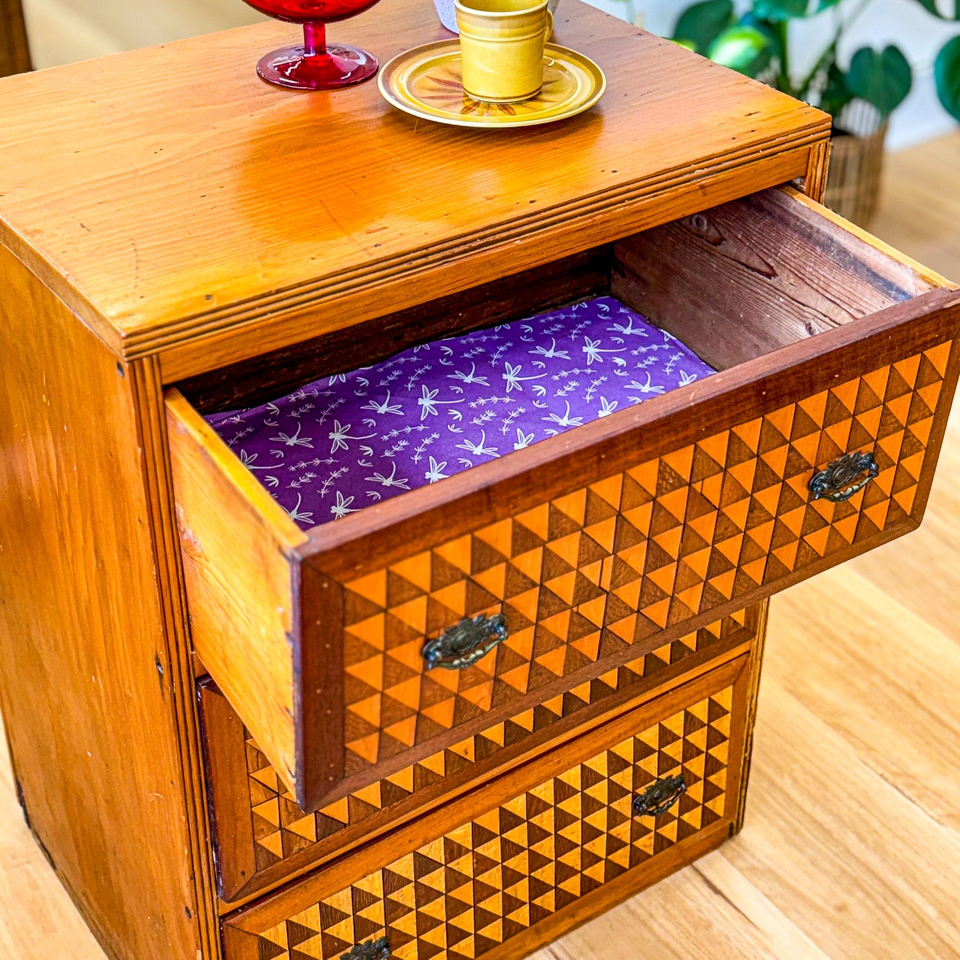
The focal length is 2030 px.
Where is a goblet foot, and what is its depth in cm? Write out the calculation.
Location: (317, 67)
Endpoints: (256, 69), (377, 64)
Span in the image = √((377 − 256)² + (69 − 64)²) = 121 px
Physical span ≈ 7.7 cm
Distance from the camera = focal length × physical span / span in the image = 2030 × 7.7 / 121 = 129.2 cm
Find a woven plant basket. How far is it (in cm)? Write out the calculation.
Location: (856, 162)
Endpoints: (850, 220), (862, 100)
Span in the image = √((862 − 850)² + (220 − 100)²) = 121 px
Physical span ≈ 13.5 cm
Distance from the camera = focal length × physical span / span in the image = 2030 × 13.5 / 121 = 226.5 cm
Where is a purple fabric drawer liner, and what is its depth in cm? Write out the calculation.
Location: (452, 404)
Endpoints: (248, 466), (675, 339)
Span in the image = √((675 − 248)² + (466 − 339)²) = 445 px
Physical span ≈ 28.5 cm
Distance from the camera = focal length × physical span / span in the image = 2030 × 28.5 / 445 = 130.0 cm
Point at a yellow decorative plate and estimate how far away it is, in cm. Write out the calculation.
Location: (448, 99)
Endpoints: (377, 84), (602, 91)
Span in the image = √((602 − 377)² + (91 − 84)²) = 225 px
Physical span ≈ 14.0 cm
Distance from the camera = focal length × physical span / span in the image = 2030 × 14.0 / 225 = 126.3 cm
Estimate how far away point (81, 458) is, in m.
1.170
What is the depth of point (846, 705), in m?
1.684
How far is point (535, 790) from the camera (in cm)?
135.9
